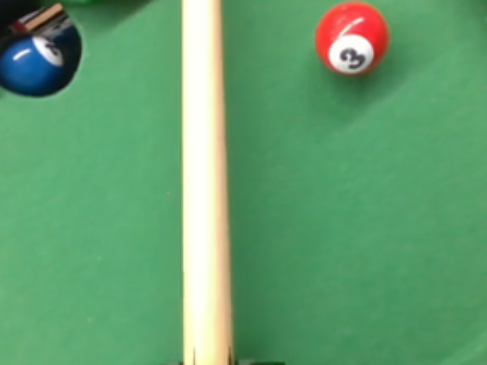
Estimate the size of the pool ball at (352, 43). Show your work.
Real size: about 2.4 cm
Edge pixels: (352, 2), (352, 73)
Apparent size = 73 - 2 = 71 px
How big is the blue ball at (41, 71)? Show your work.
Real size: about 2.5 cm
Edge pixels: (4, 52), (66, 84)
Apparent size = sqrt((66 - 4)^2 + (84 - 52)^2) = 70 px
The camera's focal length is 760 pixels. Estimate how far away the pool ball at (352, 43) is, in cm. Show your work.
Distance from the camera = focal length * real size / apparent size = 760 * 2.4 / 71 = 25.7 cm
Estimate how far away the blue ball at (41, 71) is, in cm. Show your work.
Distance from the camera = focal length * real size / apparent size = 760 * 2.5 / 70 = 27.1 cm
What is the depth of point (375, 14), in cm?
26.5
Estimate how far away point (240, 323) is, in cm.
27.8
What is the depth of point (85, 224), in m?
0.276
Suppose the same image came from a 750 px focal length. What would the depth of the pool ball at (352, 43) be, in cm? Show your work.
Distance from the camera = focal length * real size / apparent size = 750 * 2.4 / 71 = 25.4 cm
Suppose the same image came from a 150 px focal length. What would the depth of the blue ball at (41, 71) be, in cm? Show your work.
Distance from the camera = focal length * real size / apparent size = 150 * 2.5 / 70 = 5.4 cm
